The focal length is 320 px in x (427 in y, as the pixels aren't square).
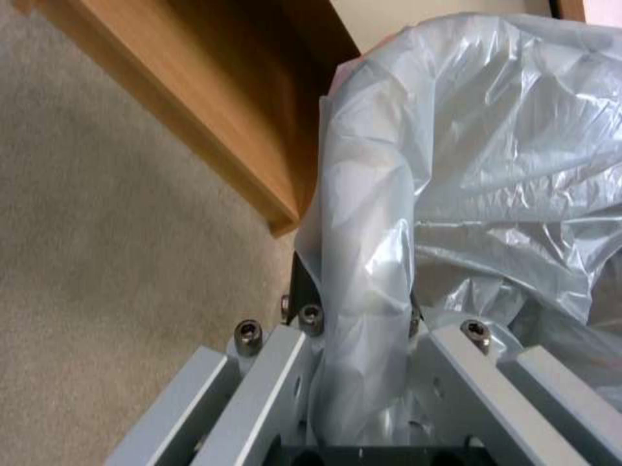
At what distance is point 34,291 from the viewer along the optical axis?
304mm

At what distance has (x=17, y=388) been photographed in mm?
284

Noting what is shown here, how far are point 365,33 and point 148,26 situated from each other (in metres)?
0.26

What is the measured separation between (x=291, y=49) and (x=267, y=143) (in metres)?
0.18

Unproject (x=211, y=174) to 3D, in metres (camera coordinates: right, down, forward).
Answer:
(-0.151, -0.066, 0.482)

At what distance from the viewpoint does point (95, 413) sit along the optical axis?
322mm

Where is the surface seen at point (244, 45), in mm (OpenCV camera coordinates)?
(-104, -220, 498)

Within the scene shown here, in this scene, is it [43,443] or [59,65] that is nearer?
[43,443]

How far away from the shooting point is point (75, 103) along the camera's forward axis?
36.0 centimetres

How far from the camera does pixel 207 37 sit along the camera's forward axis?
442mm

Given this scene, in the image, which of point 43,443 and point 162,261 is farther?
point 162,261

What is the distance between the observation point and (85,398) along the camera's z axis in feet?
1.05

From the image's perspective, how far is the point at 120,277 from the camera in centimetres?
36.3

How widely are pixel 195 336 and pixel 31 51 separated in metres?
0.30

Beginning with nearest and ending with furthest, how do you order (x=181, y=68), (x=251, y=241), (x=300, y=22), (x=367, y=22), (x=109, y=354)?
(x=367, y=22)
(x=109, y=354)
(x=181, y=68)
(x=251, y=241)
(x=300, y=22)

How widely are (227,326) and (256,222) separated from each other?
14.2 centimetres

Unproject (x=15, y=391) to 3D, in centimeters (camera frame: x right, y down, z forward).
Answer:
(-26.5, 10.7, 28.3)

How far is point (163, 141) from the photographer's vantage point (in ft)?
1.42

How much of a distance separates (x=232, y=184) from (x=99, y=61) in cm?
20.5

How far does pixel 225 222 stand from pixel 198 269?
74 mm

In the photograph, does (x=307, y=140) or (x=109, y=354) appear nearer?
(x=109, y=354)

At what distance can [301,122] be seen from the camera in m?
0.57

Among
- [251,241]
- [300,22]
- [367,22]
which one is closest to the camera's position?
[367,22]
